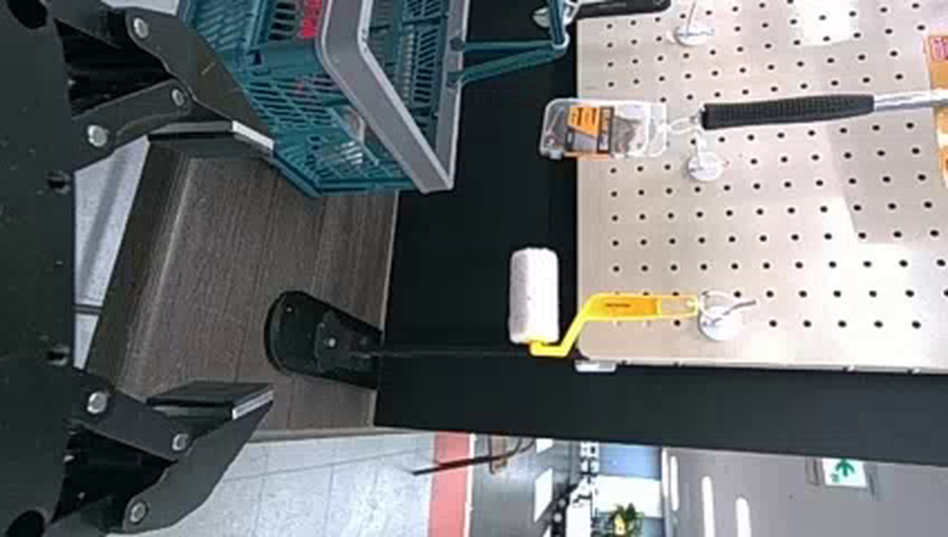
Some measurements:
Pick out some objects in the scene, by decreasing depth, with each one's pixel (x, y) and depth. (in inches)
- green exit sign: [837, 473]; 165.9 in
- metal pegboard hook: [694, 32]; 21.5 in
- metal pegboard hook: [705, 164]; 20.4 in
- metal pegboard hook: [723, 323]; 18.5 in
- clear plastic hardware package: [575, 128]; 18.5 in
- yellow paint roller: [533, 314]; 16.4 in
- black long-handled tool: [832, 106]; 16.4 in

